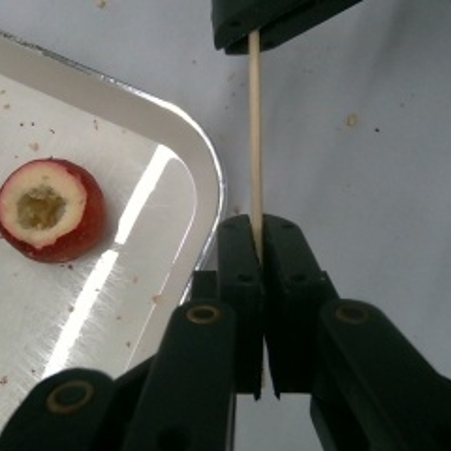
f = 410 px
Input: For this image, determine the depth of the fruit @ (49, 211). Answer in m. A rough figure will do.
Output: approximately 0.12 meters
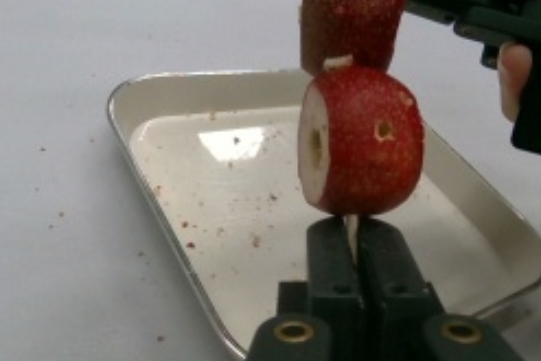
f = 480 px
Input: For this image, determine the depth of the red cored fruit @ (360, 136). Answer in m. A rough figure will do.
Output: approximately 0.09 meters
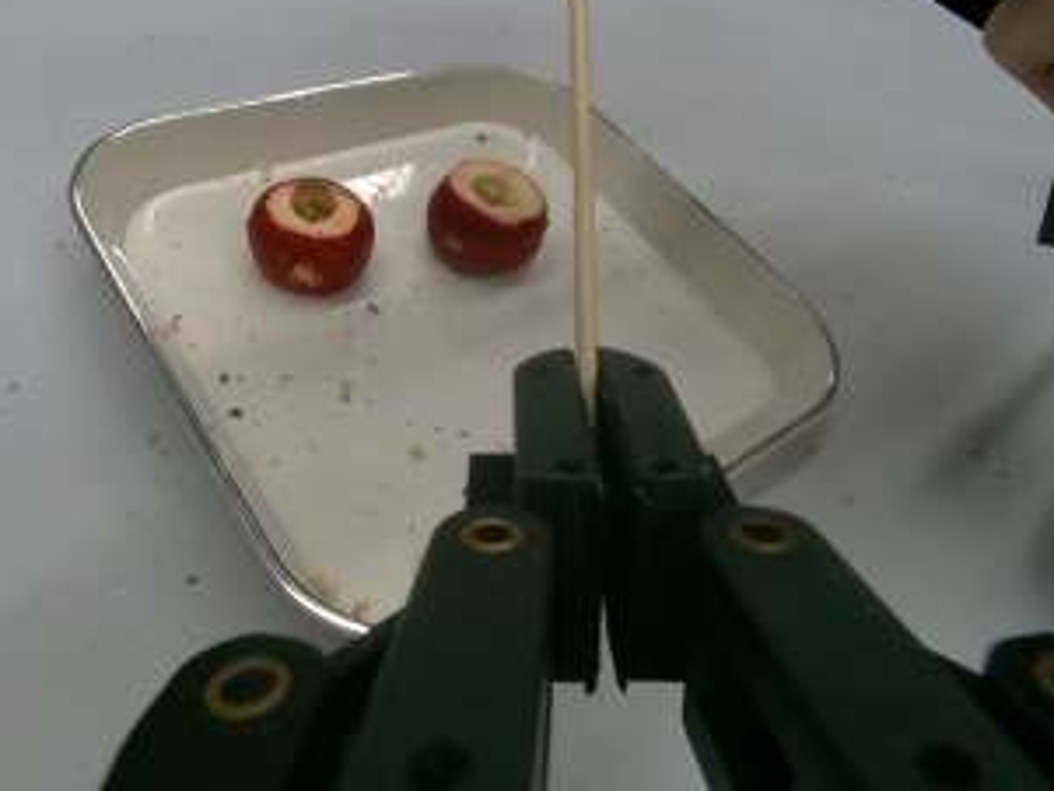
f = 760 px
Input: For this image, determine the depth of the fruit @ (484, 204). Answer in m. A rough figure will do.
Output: approximately 0.19 meters
